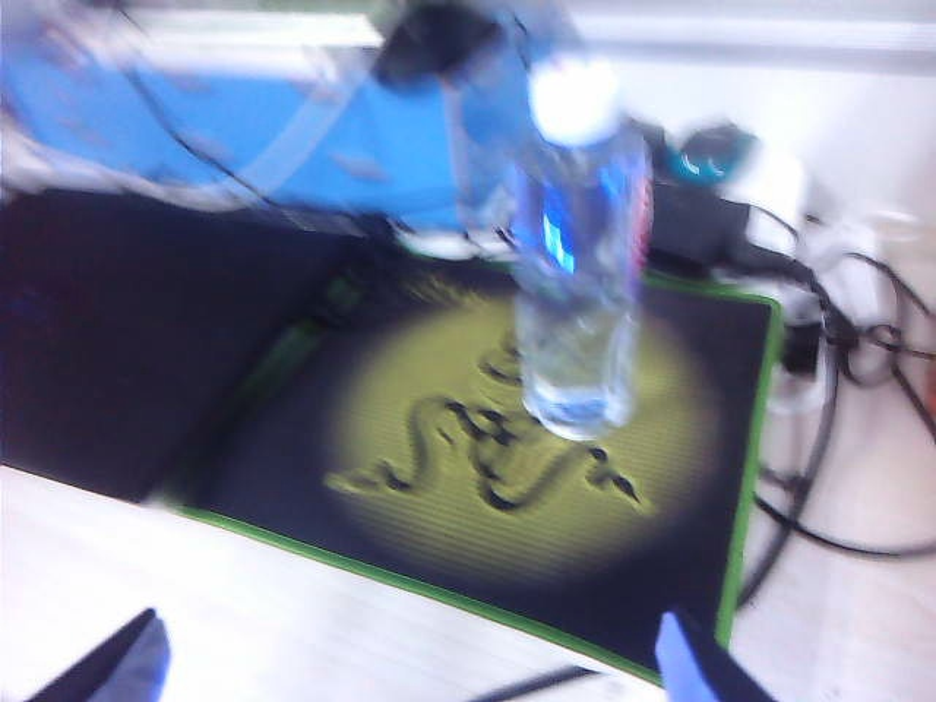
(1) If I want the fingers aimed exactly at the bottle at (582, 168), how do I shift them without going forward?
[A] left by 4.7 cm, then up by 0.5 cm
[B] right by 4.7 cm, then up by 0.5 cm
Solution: [B]
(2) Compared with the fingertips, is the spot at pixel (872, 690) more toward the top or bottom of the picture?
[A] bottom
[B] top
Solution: [A]
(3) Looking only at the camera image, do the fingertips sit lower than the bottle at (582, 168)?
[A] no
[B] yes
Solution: [B]
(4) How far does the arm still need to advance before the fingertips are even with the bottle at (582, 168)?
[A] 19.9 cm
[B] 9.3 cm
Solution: [A]
